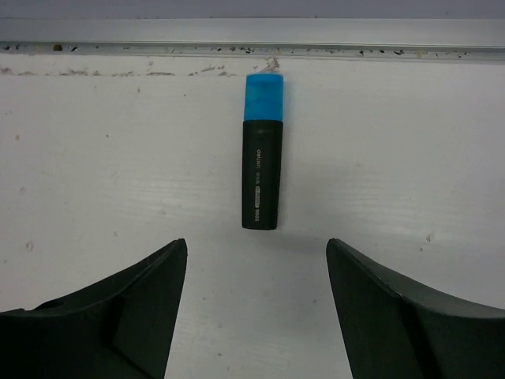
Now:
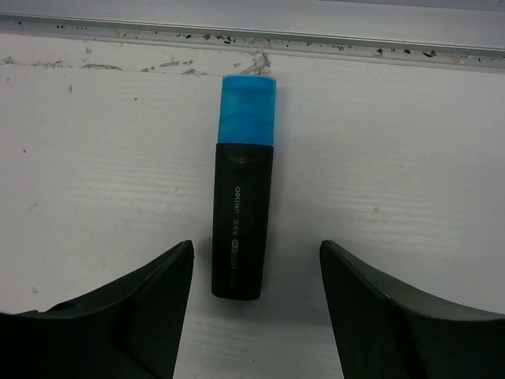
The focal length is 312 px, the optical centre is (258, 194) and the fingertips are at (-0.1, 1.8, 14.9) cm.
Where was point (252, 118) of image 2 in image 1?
[267, 102]
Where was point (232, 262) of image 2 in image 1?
[256, 203]
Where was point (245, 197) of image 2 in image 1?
[264, 157]
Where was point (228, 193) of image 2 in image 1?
[252, 154]
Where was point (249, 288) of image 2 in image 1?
[269, 222]
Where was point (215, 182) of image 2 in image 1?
[243, 149]
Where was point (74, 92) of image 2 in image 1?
[141, 93]
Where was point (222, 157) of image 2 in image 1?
[247, 130]
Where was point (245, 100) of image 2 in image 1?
[262, 90]
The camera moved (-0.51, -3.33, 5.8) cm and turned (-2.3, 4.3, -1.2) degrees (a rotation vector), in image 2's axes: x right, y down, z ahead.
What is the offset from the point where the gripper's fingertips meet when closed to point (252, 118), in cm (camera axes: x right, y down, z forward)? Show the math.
In image 1: (267, 102)
Lens distortion: small
Without the rotation = (267, 102) rotated by (2.3, -4.3, 1.2) degrees = (246, 88)
Disparity in y = 88 - 118 = -30 px
Pixels from centre = 88 - 194 = -106 px
Depth = (focal length * move down - pixels from centre * move ahead) / disparity = (312 * (-3.33) - (-106) * 5.8) / (-30) = (-1038.96 - (-614.8)) / (-30) = -424.16 / (-30) = 14.1 cm
Right of the camera = (x - centre x) * depth / focal length = (252 - 258) * 14.1 / 312 = -0.3 cm
Down from the camera = (y - centre y) * depth / focal length = (118 - 194) * 14.1 / 312 = -3.4 cm
From the fingertips = (right, down, depth) - fingertips = (-0.3, -3.4, 14.1) - (-0.1, 1.8, 14.9) = (-0.2, -5.2, -0.8) cm
Between the fingers? no
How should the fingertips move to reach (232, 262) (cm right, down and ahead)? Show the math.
In image 1: (256, 203)
Lens distortion: small
Without the rotation = (256, 203) rotated by (2.3, -4.3, 1.2) degrees = (232, 190)
Disparity in y = 190 - 262 = -72 px
Pixels from centre = 190 - 194 = -4 px
Depth = (focal length * move down - pixels from centre * move ahead) / disparity = (312 * (-3.33) - (-4) * 5.8) / (-72) = (-1038.96 - (-23.2)) / (-72) = -1015.76 / (-72) = 14.1 cm
Right of the camera = (x - centre x) * depth / focal length = (232 - 258) * 14.1 / 312 = -1.2 cm
Down from the camera = (y - centre y) * depth / focal length = (262 - 194) * 14.1 / 312 = 3.1 cm
From the fingertips = (right, down, depth) - fingertips = (-1.2, 3.1, 14.1) - (-0.1, 1.8, 14.9) = (-1.1, 1.3, -0.8) cm
Between the fingers? yes
